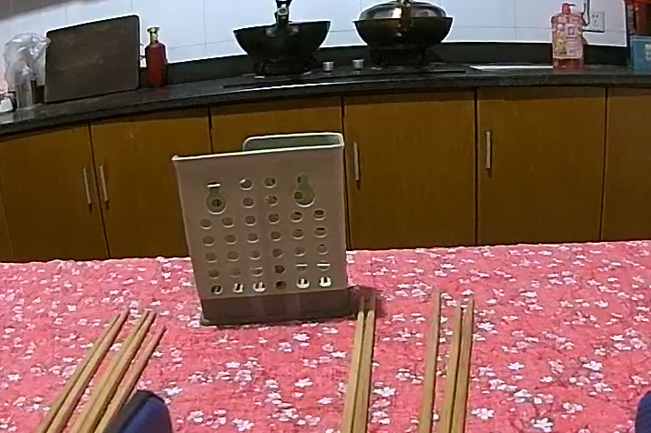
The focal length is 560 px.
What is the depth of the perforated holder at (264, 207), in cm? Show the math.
Physical span ≈ 12.7 cm
Edges: (187, 234), (344, 223)
Span in the image = √((344 - 187)² + (234 - 223)²) = 157 px
Depth = focal length × physical span / span in the image = 560 × 12.7 / 157 = 45.3 cm
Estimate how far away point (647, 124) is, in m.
1.64
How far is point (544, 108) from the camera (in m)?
1.59
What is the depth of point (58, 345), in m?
0.41
